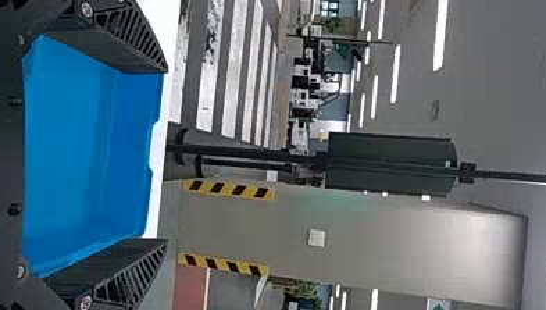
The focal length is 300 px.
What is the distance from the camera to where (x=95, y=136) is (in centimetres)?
48.4

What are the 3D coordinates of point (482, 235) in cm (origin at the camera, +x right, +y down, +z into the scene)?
(158.7, 61.0, 224.2)

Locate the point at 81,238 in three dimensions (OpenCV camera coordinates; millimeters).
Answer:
(-278, 121, 438)

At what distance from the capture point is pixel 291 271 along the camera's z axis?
8.012 ft

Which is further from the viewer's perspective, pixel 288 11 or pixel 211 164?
pixel 288 11

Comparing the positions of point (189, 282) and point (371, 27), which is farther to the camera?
point (371, 27)

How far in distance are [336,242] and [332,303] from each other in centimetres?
763.9

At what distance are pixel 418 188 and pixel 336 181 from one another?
465mm

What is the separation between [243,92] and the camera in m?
4.083

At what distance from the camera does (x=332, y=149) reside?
1737 mm

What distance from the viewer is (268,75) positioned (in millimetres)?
5964

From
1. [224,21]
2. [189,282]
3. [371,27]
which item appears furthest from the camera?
[371,27]

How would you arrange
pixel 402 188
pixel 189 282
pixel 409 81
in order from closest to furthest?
pixel 402 188
pixel 189 282
pixel 409 81

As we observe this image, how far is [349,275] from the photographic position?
2.379 metres

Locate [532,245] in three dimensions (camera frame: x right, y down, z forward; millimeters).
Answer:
(1863, 648, 2121)

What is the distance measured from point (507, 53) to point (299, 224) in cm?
243.5

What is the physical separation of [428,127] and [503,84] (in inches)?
72.08

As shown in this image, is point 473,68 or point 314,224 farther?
point 473,68

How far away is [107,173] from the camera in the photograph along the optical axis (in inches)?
20.05

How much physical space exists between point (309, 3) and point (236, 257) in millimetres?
7342

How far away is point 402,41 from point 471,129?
13.501ft

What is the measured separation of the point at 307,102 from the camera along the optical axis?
10113 mm

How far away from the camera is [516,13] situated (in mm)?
2636
